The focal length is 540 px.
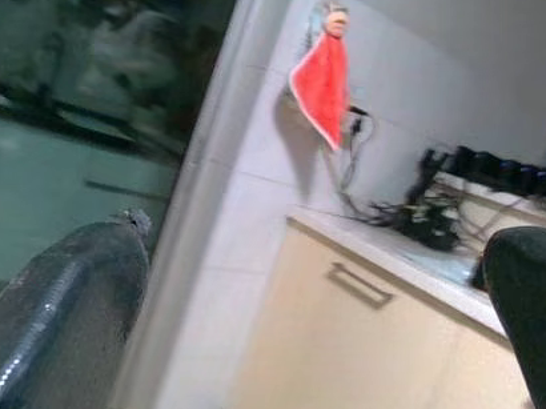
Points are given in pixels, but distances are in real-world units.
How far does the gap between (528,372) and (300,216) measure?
1.202 meters

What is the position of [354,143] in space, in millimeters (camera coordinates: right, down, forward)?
(201, -149, 1324)

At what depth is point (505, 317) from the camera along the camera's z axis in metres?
0.094

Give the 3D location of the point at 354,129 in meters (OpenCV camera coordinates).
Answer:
(0.196, -0.177, 1.288)

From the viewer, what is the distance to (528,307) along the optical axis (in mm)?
87

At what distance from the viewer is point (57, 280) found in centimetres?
6.9

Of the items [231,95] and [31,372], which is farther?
[231,95]

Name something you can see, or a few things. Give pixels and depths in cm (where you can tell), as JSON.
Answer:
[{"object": "red cloth", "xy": [321, 85], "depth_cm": 114.6}, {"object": "cream cabinet", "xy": [373, 365]}]

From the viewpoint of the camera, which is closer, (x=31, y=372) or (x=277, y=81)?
(x=31, y=372)

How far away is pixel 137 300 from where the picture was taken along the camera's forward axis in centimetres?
9.4

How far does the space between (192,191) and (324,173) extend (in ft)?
1.043

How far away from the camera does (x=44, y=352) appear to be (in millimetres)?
62

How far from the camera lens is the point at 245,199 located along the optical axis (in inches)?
47.83

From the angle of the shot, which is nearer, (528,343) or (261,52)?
(528,343)

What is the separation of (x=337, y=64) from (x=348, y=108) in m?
0.147

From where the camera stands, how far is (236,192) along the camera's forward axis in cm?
119.4

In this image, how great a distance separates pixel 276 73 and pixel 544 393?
1099 millimetres

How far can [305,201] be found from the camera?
130.9 centimetres
